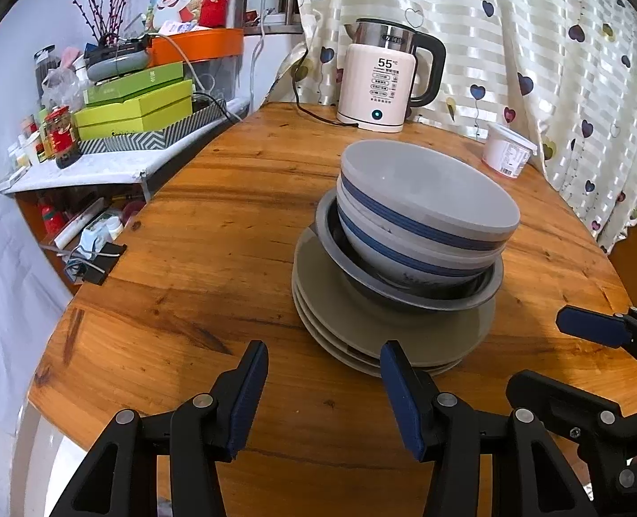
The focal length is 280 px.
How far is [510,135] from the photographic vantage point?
15.30 inches

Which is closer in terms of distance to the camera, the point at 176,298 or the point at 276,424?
the point at 276,424

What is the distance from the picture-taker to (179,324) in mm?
173

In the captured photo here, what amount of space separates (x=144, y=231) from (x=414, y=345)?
26.3cm

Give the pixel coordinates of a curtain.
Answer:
(569,67)

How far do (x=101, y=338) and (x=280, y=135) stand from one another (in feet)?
1.304

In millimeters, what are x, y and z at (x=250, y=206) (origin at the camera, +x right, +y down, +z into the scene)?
(-70, -54, 275)

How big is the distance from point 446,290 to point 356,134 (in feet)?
1.361

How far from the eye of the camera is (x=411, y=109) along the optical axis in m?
0.599

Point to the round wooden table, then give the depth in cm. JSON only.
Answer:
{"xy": [189, 290], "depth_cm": 19.5}

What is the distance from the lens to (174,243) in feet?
0.754

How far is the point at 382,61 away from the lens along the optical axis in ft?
1.309

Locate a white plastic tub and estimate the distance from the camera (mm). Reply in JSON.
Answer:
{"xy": [506, 150], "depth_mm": 410}

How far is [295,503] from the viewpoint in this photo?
101 mm

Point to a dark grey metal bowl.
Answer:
(412, 294)

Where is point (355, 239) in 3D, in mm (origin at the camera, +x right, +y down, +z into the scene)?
(19, -10, 142)

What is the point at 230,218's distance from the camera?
0.851 feet

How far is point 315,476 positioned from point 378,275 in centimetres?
11.6

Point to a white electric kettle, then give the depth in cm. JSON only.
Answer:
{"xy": [385, 80], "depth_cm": 42.6}

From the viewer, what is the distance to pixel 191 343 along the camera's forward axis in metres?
0.164

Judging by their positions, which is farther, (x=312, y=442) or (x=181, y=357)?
(x=181, y=357)

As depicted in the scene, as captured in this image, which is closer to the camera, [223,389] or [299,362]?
[223,389]
